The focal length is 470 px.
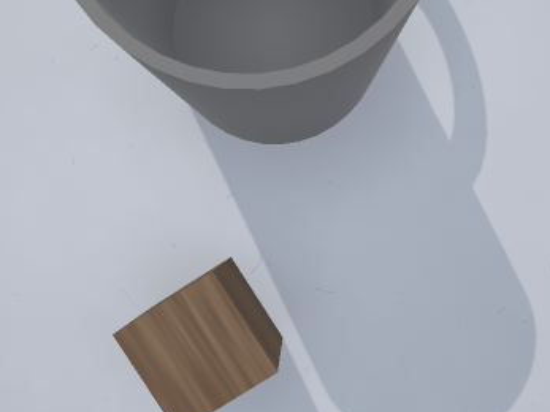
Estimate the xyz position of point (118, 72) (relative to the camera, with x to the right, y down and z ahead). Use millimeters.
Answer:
(-61, -52, 187)

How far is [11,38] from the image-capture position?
0.622ft

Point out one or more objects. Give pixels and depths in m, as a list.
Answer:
- cube [203,346]: 0.148 m
- mug [252,10]: 0.180 m

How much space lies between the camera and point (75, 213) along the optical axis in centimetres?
18.9

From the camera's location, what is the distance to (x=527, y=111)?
17.8 centimetres

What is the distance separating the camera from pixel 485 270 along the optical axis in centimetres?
17.9

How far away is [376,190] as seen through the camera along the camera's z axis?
0.596ft

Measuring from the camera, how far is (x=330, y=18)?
0.18 meters

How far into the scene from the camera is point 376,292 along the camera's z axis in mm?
182

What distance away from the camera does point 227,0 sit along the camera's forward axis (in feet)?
0.59

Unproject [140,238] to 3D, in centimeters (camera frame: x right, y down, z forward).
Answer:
(-5.3, 1.3, 18.8)

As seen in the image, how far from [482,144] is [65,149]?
0.16 meters
